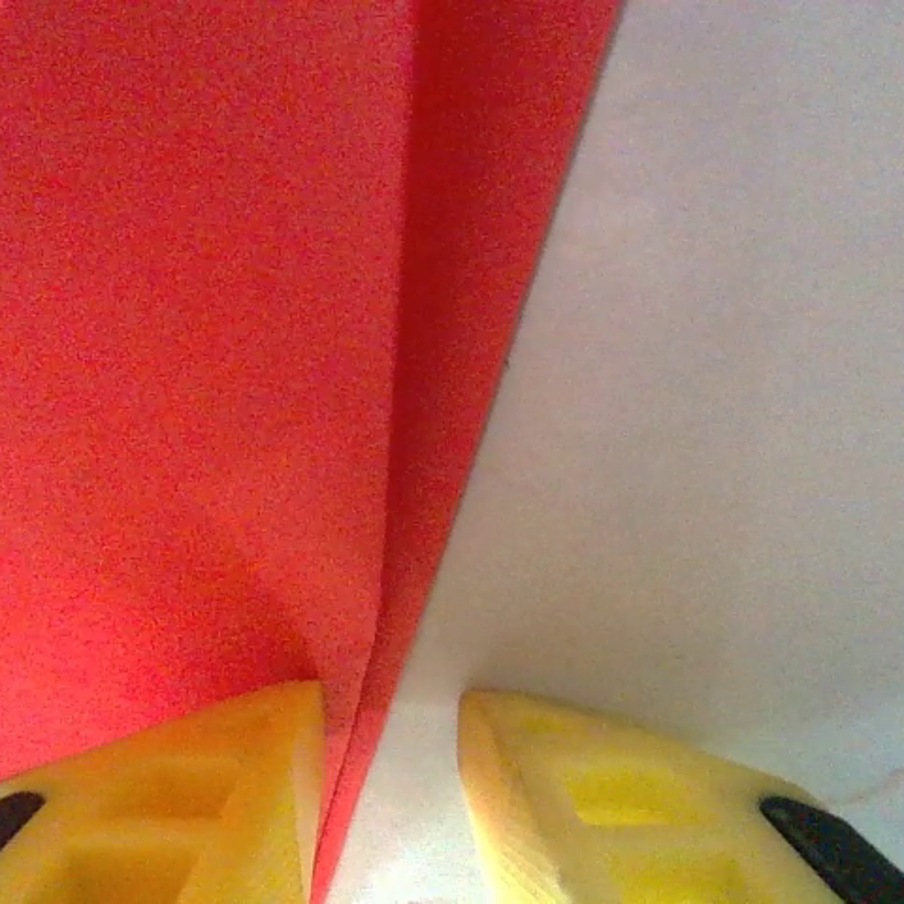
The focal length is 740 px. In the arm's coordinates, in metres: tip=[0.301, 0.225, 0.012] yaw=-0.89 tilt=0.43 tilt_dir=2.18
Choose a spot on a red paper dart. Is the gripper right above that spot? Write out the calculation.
Red paper dart: pixel (174, 339)
Going straight down, the gripper lands at: (404, 716)
Error right in the image ≈ -0.029 m
Error up in the image ≈ 0.045 m
Image right, in the arm's axes = (cos(yaw), sin(yaw)) = (cos(-0.89), sin(-0.89)) = (0.629, -0.777)
Image up, in the arm's axes = (-sin(yaw), cos(yaw)) = (0.777, 0.629)
Move = error right × image right + error up × image up = -0.029 × (0.629, -0.777) + 0.045 × (0.777, 0.629) = (0.017, 0.051) m
Goal = tip + move = (0.301, 0.225) + (0.017, 0.051) = (0.318, 0.276) m
Distance to move = √(0.017² + 0.051²) = 0.054 m
Lined up (within 0.02 m)? 0.054 ≥ 0.02, so no
